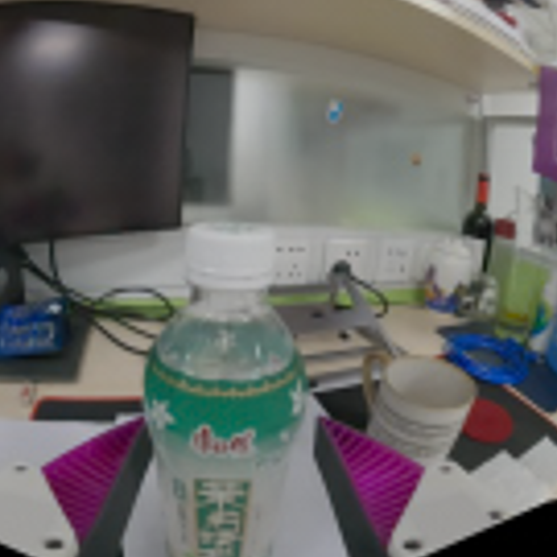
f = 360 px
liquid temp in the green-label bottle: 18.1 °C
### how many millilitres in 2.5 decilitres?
250 mL

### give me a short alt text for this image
A green-labelled plastic bottle with a white cap in front of a gripper's magenta fingers on a cluttered desk.

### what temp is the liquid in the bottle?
The liquid in the green-label bottle is at 18.1 °C.

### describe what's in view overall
A drink bottle with a green label and white cap stands in the foreground between two ribbed magenta gripper fingers. Behind it is a desk with a dark monitor on the left, a pale mug on the right, and cables and wall sockets along the back. More clutter sits on the far right, including a dark bottle with a red top and a coil of blue cable.

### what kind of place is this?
It looks like an office desk or workstation with a shelf overhead.

### Along the camera's optical axis, how much farther is the pale cup at x=418, y=410 than pixel x=233, y=468, in centimeters? Reply in plain English.
13.4cm behind.

### For the log: distance between the pale cup at x=418, y=410 and pixel x=233, y=468, in centimeters? Reply in plain English.
Around 18.4cm, point to point.

